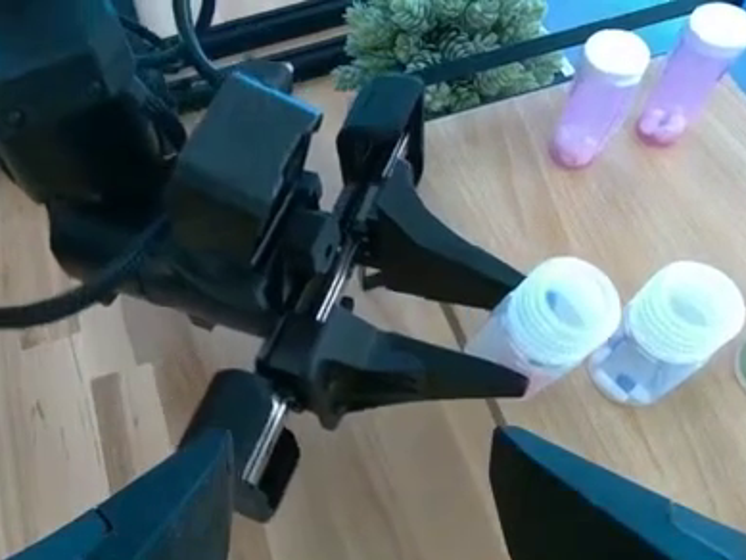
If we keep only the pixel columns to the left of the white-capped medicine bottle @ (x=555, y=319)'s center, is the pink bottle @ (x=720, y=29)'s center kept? no
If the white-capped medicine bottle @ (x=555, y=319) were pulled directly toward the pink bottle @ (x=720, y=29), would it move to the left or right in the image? right
